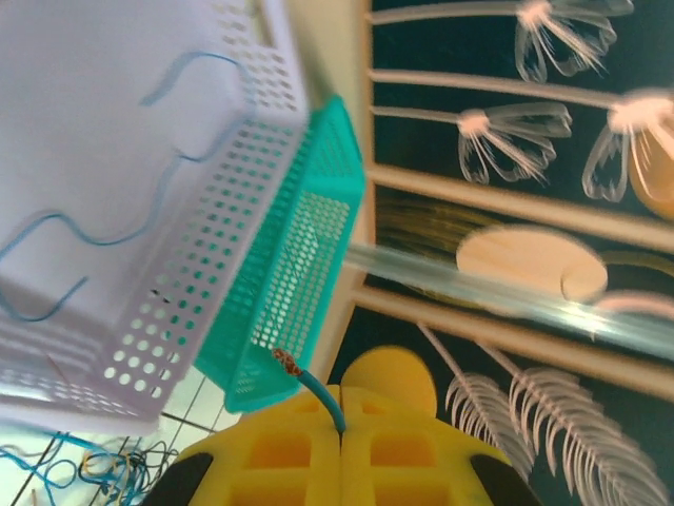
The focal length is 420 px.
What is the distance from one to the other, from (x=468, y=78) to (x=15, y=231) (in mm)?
453

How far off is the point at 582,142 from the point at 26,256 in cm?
56.0

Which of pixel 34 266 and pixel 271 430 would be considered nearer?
pixel 271 430

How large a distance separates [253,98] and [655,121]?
425 mm

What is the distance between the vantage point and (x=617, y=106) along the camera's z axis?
0.438m

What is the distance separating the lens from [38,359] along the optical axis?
29.9cm

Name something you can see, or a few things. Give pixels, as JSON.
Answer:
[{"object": "blue wire", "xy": [102, 242]}, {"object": "thin blue cable", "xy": [314, 389]}]

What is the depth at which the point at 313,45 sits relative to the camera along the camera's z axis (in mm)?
505

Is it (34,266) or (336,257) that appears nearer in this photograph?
(34,266)

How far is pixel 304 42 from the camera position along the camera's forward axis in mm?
505

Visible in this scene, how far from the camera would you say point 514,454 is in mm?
696

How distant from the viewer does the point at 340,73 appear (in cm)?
52.7

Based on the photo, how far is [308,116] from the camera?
0.435 meters

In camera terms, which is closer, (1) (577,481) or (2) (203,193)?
(2) (203,193)

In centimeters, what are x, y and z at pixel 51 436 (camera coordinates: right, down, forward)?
(-22.9, 14.6, 33.3)

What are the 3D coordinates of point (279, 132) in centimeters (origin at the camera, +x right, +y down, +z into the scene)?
(-5.8, -12.9, 43.7)

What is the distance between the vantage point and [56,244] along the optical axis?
11.34 inches

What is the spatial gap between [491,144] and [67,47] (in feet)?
1.533
